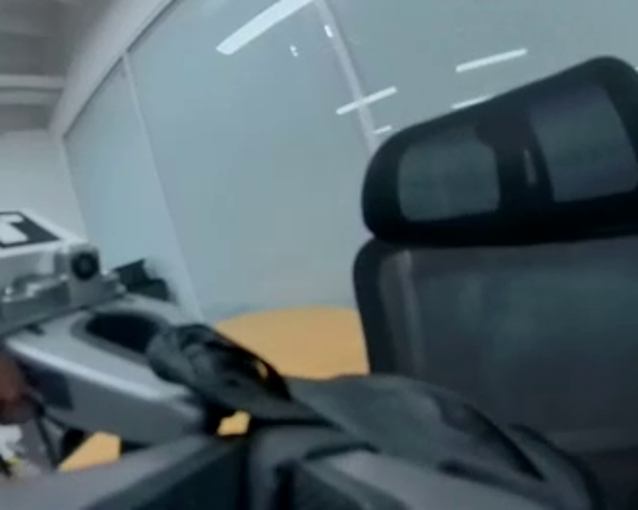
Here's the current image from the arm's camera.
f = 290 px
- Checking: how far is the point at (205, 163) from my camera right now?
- Estimated at 123.2 cm.
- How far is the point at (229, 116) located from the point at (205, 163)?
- I get 23.2 cm.
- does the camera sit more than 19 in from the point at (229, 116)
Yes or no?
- Yes
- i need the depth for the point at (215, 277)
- Close to 134.2 cm.
